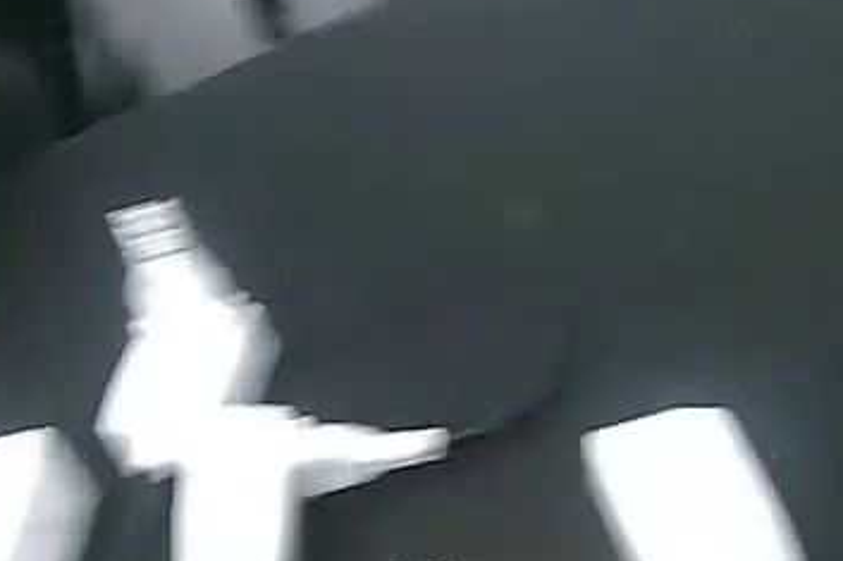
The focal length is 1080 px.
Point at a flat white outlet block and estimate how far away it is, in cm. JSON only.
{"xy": [693, 512], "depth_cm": 24.7}
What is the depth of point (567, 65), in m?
0.429
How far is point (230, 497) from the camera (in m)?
0.265
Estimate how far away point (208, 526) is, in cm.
26.3
